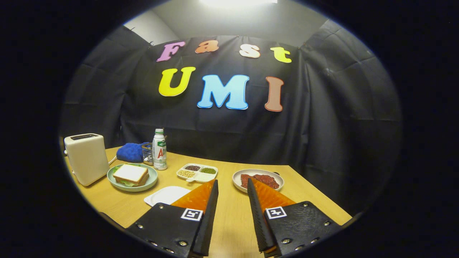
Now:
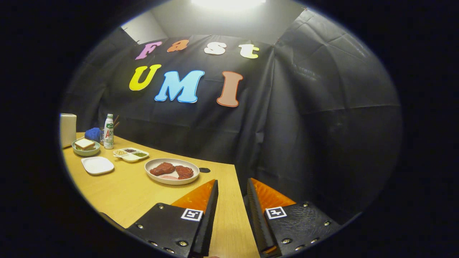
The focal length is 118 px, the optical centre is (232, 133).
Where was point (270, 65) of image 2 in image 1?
[303, 68]
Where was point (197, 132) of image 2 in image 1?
[250, 138]
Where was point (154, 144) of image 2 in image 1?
[204, 154]
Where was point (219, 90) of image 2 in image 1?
[266, 95]
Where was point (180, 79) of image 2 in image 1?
[223, 84]
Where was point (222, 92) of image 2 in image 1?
[269, 97]
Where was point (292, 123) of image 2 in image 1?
[332, 127]
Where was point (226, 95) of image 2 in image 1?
[272, 101]
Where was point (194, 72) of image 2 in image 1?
[238, 77]
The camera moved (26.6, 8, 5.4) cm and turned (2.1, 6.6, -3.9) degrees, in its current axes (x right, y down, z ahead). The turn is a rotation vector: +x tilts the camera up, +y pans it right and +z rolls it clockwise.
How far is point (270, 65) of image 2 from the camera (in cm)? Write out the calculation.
Same point in image 1: (303, 68)
Lens distortion: too large to triangulate
Depth ≈ 81.4 cm
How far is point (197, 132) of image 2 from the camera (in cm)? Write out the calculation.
Same point in image 1: (250, 138)
Lens distortion: small
Corrected for the turn = (250, 138) rotated by (-2.1, -6.6, 3.9) degrees = (236, 143)
Shift in x = 236 − 197 = 39 px
Pixels from centre = 236 − 232 = 4 px
Depth = (focal length × move right − pixels from centre × move ahead) / shift = (118 × 26.6 − 4 × 5.4) / 39 = (3138.8 − 21.6) / 39 = 3117.2 / 39 = 79.9 cm
